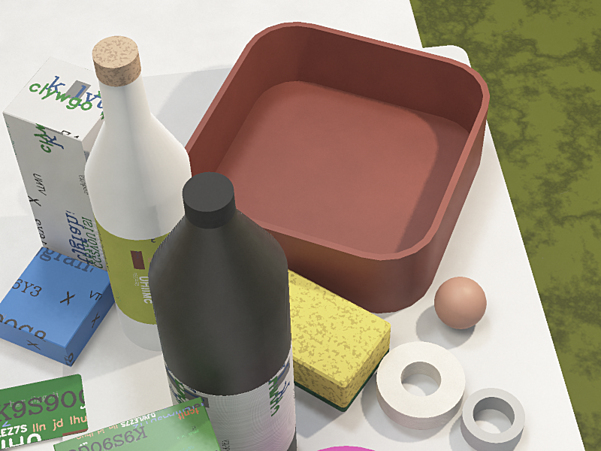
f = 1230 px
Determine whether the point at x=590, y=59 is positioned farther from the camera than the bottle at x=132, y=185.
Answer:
yes
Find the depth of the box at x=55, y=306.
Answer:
I'd say 40 inches.
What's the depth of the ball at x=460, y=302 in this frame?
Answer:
Looks like 39 inches.
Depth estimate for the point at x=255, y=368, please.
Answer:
31 inches or so.
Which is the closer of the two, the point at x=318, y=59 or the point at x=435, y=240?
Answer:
The point at x=435, y=240 is the nearer one.
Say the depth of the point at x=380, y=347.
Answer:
Looks like 39 inches.
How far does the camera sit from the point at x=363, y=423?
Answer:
Maybe 38 inches.
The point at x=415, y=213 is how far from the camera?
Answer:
43 inches, roughly.
